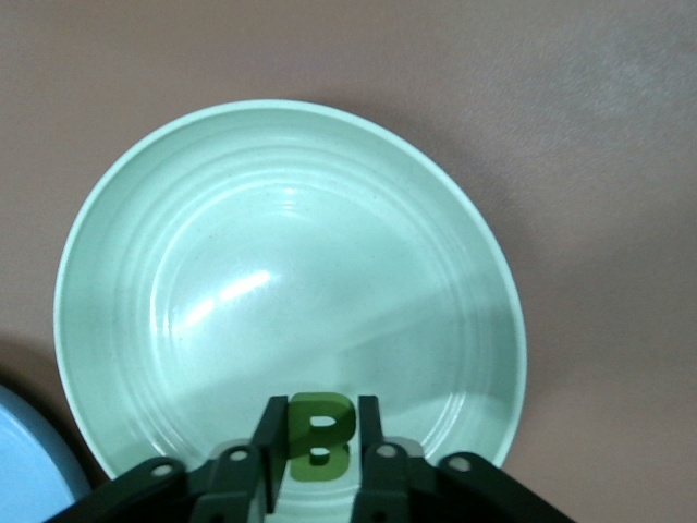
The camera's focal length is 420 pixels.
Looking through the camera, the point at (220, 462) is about 11.3 centimetres away.
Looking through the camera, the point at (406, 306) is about 17.7 centimetres away.
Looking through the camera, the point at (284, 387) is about 19.4 centimetres away.
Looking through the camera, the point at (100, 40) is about 19.3 centimetres away.
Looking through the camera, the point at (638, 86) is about 15.6 centimetres away.
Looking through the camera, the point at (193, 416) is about 20.4 centimetres away.
